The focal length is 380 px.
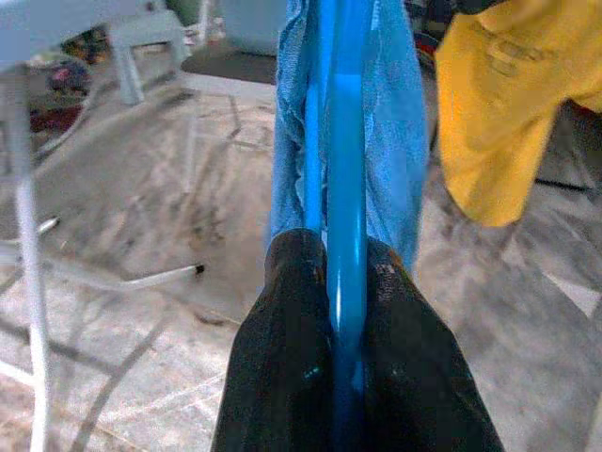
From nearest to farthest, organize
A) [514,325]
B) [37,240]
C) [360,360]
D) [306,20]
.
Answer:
[360,360], [306,20], [37,240], [514,325]

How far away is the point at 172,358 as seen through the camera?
2.732ft

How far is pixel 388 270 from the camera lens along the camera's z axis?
0.072 m

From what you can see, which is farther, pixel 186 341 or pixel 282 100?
pixel 186 341

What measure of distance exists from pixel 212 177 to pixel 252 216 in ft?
0.753

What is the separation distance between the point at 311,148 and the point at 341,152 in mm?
43

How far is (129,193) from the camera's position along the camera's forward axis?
119.4 cm

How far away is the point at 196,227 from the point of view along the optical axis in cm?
109.8

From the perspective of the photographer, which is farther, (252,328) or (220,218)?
(220,218)

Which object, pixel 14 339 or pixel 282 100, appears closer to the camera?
pixel 282 100

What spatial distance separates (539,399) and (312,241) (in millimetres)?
942

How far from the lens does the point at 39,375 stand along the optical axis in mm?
647

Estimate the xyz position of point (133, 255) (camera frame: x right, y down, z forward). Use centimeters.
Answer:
(-45.7, 8.4, 101.8)

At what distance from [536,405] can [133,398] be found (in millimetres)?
830

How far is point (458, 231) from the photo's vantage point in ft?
3.741

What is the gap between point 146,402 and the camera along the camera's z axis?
0.770 meters

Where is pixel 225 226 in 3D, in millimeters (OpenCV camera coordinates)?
(-228, 7, 1105)

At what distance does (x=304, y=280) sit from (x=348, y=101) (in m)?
0.039

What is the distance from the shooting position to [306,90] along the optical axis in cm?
12.6

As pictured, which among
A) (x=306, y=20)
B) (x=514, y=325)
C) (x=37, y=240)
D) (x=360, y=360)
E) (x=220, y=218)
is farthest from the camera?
(x=220, y=218)

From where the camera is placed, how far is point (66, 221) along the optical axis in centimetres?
110.0

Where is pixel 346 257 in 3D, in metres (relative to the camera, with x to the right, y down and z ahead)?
(0.007, 0.006, 0.067)
